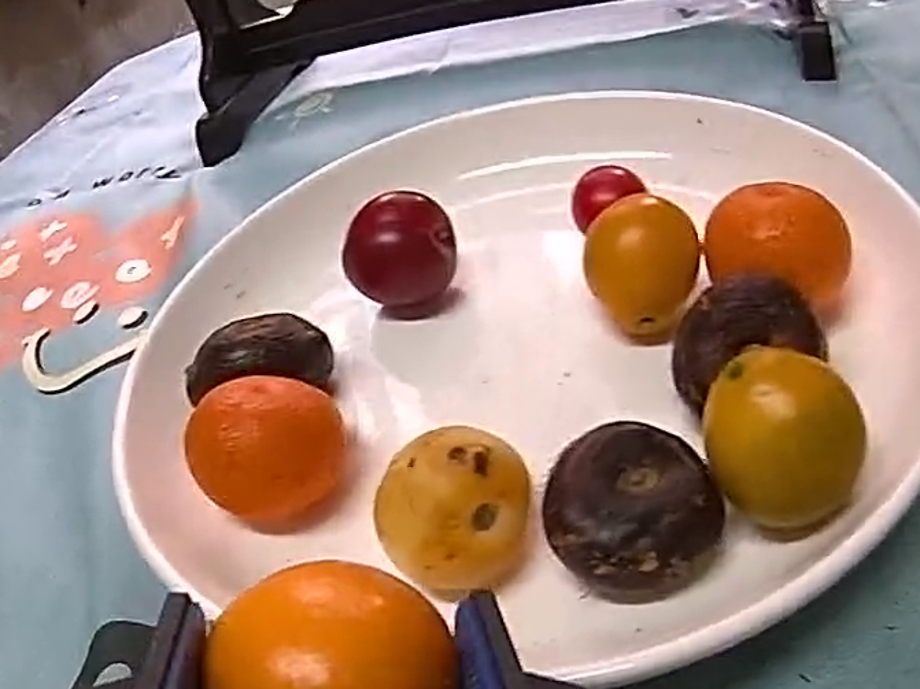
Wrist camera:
The yellow fruit @ <457, 489> has a width of 36 millimetres.
Between the yellow fruit @ <457, 489> and the orange @ <328, 669>, the one that comes first in depth is the orange.
